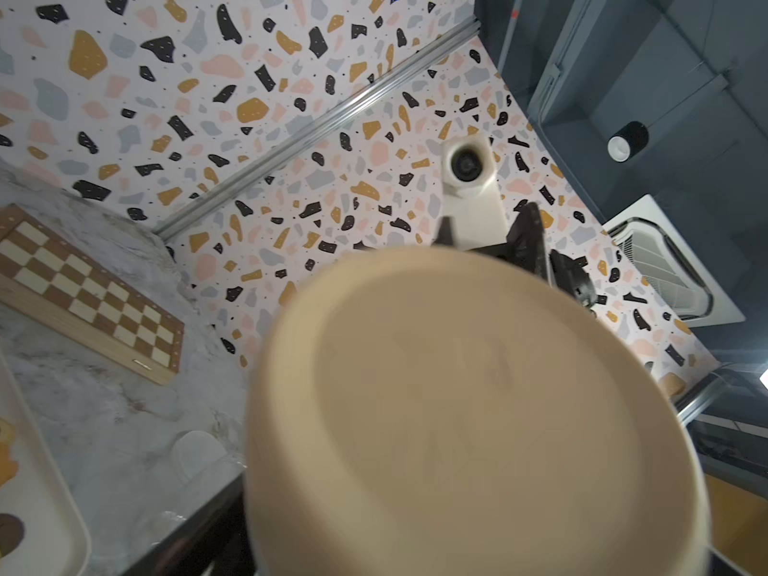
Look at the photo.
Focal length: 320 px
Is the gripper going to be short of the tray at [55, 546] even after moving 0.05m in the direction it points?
Yes.

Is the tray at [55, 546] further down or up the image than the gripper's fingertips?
Down.

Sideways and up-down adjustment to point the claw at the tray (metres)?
Left: 0.313m, down: 0.203m.

